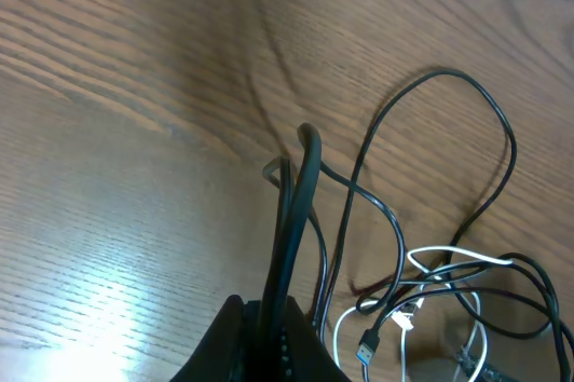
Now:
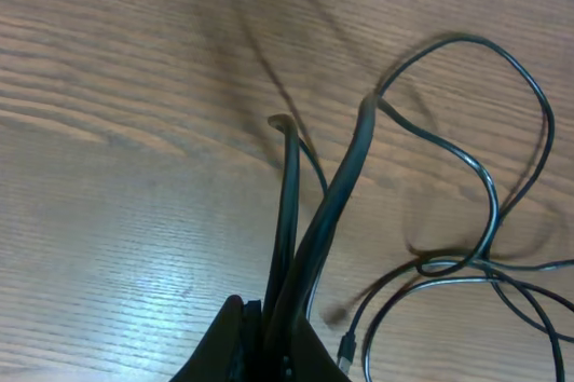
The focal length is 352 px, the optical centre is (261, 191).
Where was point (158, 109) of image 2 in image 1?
[223, 113]
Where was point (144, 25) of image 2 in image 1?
[224, 32]
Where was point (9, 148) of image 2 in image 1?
[73, 123]
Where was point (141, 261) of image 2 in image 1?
[181, 254]
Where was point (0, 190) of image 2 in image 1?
[56, 163]
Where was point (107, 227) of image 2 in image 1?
[155, 216]
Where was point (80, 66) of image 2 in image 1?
[158, 57]
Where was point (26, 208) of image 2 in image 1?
[78, 185]
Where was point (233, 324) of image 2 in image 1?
on the gripper
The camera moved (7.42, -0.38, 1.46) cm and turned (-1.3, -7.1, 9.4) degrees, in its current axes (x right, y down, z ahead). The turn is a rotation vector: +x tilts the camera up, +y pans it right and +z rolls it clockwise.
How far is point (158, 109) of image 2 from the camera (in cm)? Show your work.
In image 1: (223, 113)
Lens distortion: small
Without the rotation = (223, 113) rotated by (1.3, 7.1, -9.4) degrees = (254, 109)
Disparity in x = 254 - 158 = 96 px
Pixels from centre = 254 - 261 = -7 px
Depth = (focal length * move right - pixels from centre * move ahead) / disparity = (352 * 7.42 - (-7) * 1.46) / 96 = (2611.84 - (-10.22)) / 96 = 2622.06 / 96 = 27.3 cm
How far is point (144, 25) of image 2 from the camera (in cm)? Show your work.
In image 1: (224, 32)
Lens distortion: small
Without the rotation = (224, 32) rotated by (1.3, 7.1, -9.4) degrees = (241, 29)
Disparity in x = 241 - 144 = 97 px
Pixels from centre = 241 - 261 = -20 px
Depth = (focal length * move right - pixels from centre * move ahead) / disparity = (352 * 7.42 - (-20) * 1.46) / 97 = (2611.84 - (-29.2)) / 97 = 2641.04 / 97 = 27.2 cm
